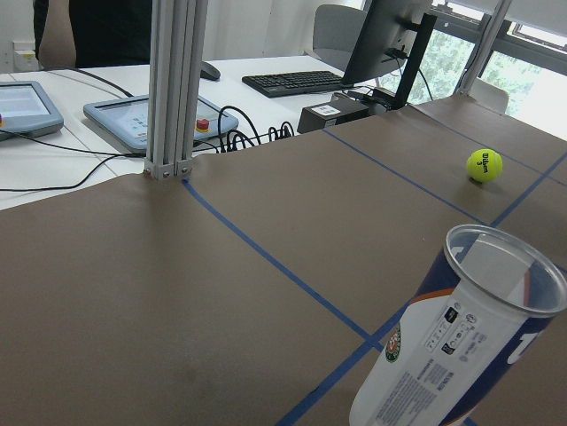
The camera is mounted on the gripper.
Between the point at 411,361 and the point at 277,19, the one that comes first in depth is the point at 411,361.
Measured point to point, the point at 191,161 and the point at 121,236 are 0.18 m apart.
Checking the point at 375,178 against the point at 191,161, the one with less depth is the point at 191,161.
